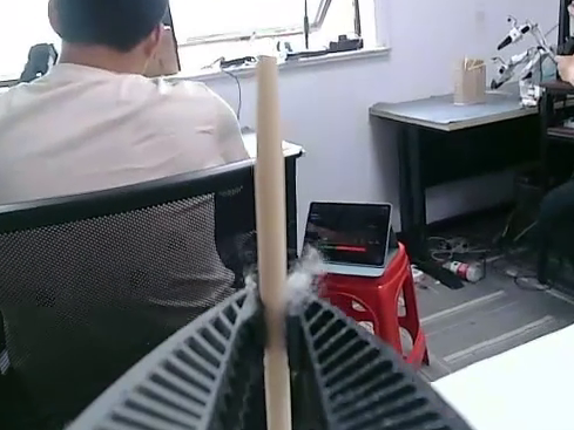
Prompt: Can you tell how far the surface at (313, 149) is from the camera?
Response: 1.95m

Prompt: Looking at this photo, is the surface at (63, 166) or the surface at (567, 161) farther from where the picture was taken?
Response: the surface at (567, 161)

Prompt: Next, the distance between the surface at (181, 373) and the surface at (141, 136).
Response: 0.76m

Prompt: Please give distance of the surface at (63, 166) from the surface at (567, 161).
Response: 1.58m

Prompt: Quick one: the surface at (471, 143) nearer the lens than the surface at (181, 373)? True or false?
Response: false

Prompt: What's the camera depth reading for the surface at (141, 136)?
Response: 0.82m

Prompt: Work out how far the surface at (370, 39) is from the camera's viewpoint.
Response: 1.99m

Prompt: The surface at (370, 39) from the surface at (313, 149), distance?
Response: 0.48m

